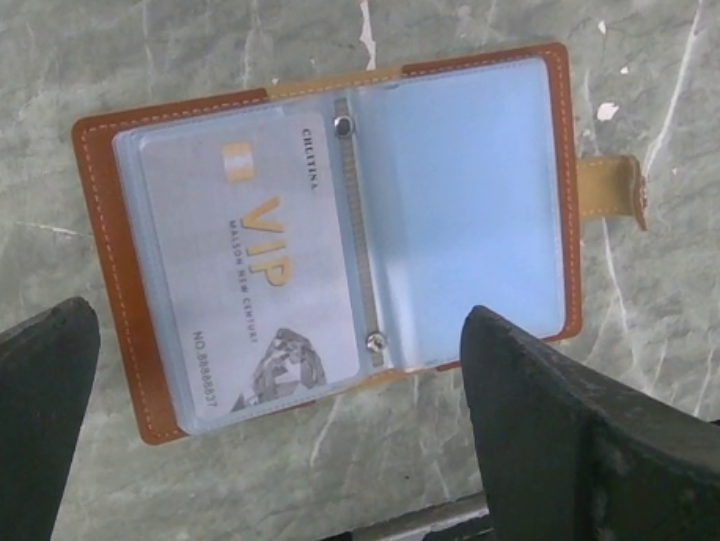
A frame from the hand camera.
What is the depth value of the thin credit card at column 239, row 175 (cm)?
20
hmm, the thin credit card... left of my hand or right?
left
